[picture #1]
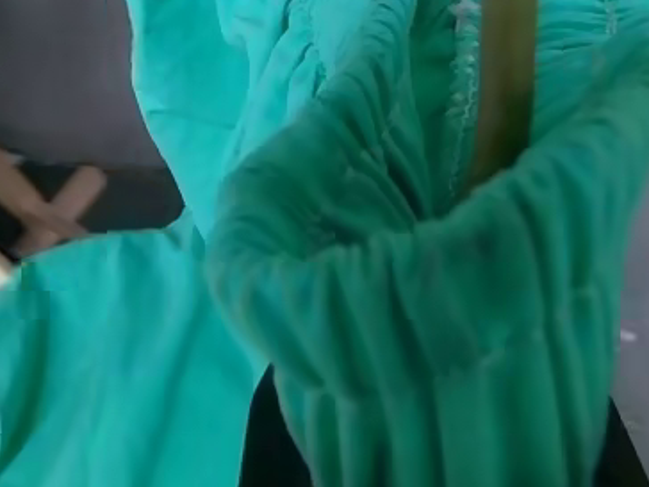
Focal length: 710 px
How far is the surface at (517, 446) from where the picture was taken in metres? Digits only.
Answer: 0.064
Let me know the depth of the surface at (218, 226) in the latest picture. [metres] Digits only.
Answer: 0.066
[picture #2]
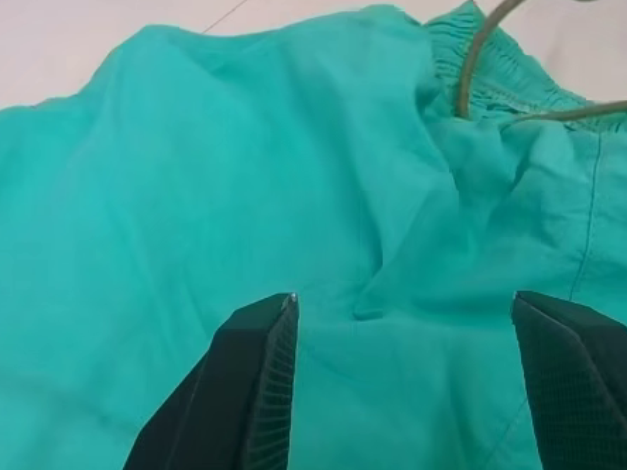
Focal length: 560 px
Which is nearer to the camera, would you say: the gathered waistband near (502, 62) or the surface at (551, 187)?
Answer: surface at (551, 187)
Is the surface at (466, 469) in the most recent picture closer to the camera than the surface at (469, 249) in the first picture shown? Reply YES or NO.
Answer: NO
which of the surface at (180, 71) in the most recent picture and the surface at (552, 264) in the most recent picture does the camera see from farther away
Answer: surface at (180, 71) in the most recent picture
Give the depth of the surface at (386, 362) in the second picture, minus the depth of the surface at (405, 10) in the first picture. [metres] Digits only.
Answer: 0.053
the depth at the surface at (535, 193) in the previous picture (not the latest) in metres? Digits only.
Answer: 0.065
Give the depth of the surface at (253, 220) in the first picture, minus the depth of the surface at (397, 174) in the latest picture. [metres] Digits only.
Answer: -0.102
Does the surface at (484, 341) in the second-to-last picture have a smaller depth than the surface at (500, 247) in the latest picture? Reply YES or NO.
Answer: YES
